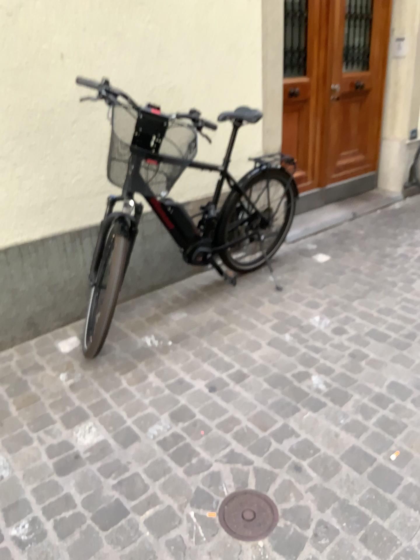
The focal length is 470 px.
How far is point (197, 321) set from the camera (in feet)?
8.43

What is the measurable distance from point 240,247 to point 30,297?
1290 mm

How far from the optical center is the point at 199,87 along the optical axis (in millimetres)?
2711

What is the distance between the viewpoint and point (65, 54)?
2191 millimetres

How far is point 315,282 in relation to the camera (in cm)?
295

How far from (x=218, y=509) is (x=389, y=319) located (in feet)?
4.77

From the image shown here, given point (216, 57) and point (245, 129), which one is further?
point (245, 129)

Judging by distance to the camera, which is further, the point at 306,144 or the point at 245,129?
the point at 306,144

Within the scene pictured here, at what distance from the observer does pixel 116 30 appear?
7.59 ft

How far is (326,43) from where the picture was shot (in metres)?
3.64

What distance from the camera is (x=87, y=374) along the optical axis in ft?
7.19

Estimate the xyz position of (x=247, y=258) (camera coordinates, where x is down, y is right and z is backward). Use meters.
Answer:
(-0.14, 0.24, -3.18)

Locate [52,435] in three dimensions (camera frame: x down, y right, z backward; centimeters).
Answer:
(61, -62, -185)

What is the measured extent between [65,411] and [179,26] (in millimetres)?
2028

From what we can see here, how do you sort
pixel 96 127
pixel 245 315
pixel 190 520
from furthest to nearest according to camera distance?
1. pixel 245 315
2. pixel 96 127
3. pixel 190 520

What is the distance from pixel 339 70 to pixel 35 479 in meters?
3.68

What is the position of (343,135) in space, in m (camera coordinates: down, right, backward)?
(-1.28, 1.19, -4.24)

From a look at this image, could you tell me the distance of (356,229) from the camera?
3781 millimetres

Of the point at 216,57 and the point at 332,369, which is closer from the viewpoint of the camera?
the point at 332,369

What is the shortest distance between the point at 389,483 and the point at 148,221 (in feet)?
5.87

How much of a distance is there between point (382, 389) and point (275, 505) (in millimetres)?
762

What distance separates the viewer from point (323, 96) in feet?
12.5

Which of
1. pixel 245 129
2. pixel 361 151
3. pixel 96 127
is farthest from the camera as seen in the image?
pixel 361 151
